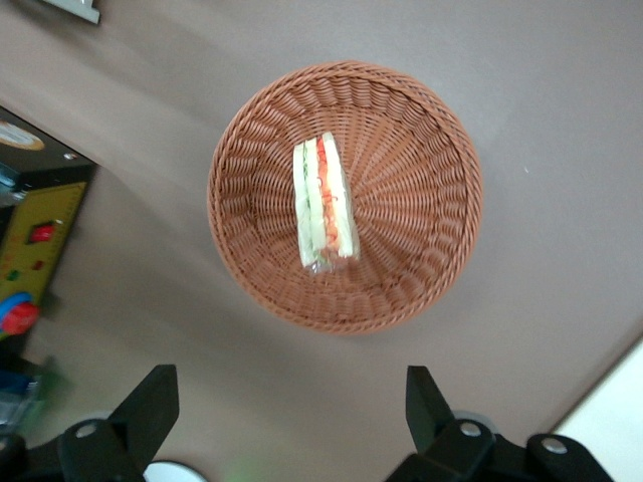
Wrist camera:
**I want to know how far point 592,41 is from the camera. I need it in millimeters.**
399 millimeters

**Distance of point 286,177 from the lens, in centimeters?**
45.3 centimeters

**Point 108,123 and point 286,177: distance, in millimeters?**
229 millimeters

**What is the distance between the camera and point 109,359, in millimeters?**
563 millimeters

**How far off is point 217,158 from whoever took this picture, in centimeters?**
41.5 centimeters

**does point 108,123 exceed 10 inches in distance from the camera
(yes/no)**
yes

